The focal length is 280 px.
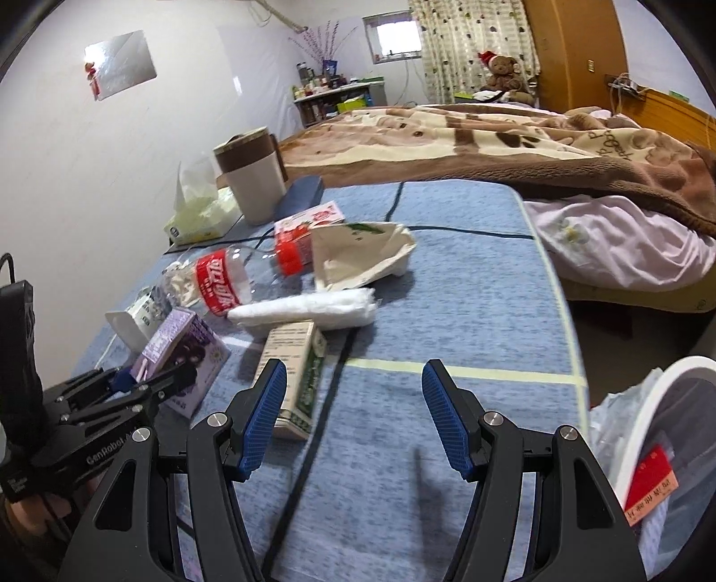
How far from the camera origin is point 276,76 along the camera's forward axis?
5.530ft

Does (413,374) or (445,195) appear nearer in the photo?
(413,374)

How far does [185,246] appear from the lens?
0.42 meters

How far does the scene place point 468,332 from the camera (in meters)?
0.17

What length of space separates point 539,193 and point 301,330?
0.47m

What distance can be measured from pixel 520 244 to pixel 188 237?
474 mm

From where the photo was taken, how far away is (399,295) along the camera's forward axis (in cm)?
21.5

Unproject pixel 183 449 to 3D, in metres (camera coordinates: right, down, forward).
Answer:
(-0.051, 0.046, 0.063)

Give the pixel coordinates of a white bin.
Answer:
[657, 430]

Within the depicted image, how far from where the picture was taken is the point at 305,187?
0.39 metres

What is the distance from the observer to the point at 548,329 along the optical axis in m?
0.16

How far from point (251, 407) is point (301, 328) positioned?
3.60 inches

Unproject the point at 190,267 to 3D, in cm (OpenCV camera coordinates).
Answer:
(-19.2, -3.5, 29.0)

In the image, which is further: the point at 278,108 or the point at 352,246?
the point at 278,108

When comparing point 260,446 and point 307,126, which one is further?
point 307,126

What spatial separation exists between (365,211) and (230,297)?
0.20 metres

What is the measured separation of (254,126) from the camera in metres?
1.64

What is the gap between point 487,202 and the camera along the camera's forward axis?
0.952ft
